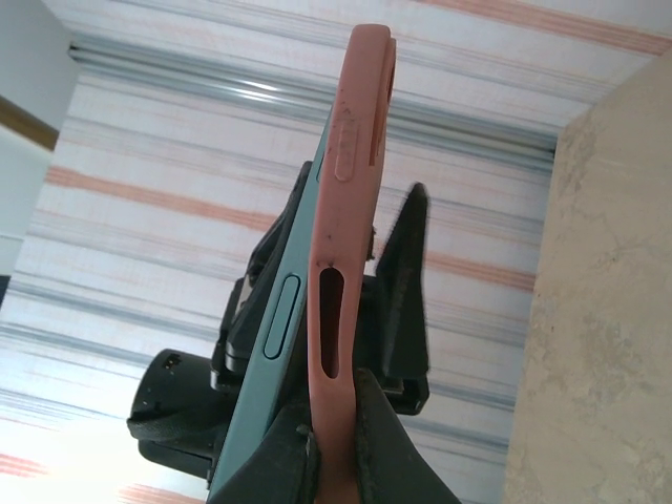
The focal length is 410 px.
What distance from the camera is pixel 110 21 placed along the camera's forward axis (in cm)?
72.4

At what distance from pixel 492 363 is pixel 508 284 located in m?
0.150

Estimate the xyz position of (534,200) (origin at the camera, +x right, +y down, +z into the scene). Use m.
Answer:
(0.386, -0.095, 0.790)

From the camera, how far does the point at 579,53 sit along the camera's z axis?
546 millimetres

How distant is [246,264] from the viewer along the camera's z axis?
777 millimetres

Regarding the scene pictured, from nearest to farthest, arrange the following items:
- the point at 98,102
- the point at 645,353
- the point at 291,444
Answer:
the point at 291,444
the point at 645,353
the point at 98,102

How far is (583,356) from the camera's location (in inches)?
20.94

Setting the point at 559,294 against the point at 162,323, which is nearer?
the point at 559,294

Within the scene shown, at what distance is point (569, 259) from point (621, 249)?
111 mm

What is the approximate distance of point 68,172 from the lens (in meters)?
0.797

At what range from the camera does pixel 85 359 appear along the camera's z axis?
29.67 inches

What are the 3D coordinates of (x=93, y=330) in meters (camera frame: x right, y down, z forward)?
(-0.444, 0.149, 0.760)

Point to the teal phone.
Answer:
(264,348)

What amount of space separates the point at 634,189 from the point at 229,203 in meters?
0.638

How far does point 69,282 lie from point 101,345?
0.439ft

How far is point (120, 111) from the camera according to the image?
0.812m

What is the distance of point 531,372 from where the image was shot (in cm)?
65.3

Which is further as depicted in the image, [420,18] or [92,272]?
[92,272]
